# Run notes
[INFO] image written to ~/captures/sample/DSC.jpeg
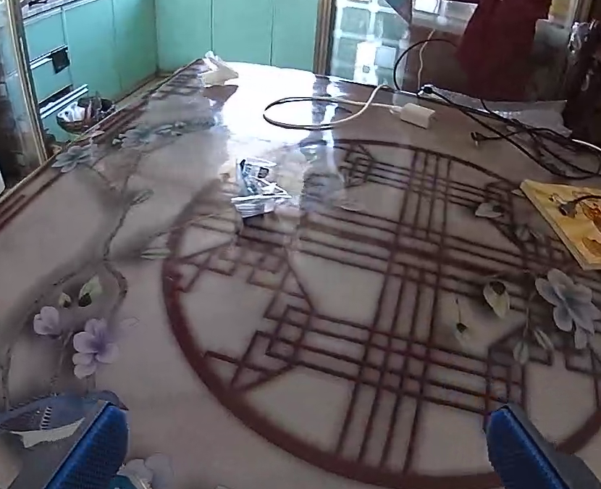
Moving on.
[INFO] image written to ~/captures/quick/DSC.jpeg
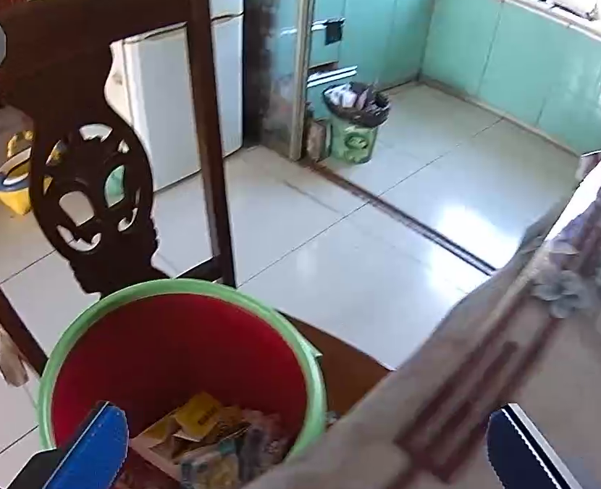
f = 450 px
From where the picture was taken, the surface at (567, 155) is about 86.8 in away.
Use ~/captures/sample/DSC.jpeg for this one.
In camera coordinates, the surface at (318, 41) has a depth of 45.9 in.
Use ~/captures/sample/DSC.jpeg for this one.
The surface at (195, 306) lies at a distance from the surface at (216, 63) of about 18.6 in.
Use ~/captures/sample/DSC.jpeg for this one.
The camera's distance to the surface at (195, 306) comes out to 12.9 in.
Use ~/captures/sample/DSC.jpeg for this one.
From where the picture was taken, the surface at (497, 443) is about 3.9 in away.
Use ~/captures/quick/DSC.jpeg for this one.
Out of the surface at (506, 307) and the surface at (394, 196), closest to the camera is the surface at (506, 307).
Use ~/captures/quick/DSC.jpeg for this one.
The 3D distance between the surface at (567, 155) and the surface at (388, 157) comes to 46.4 in.
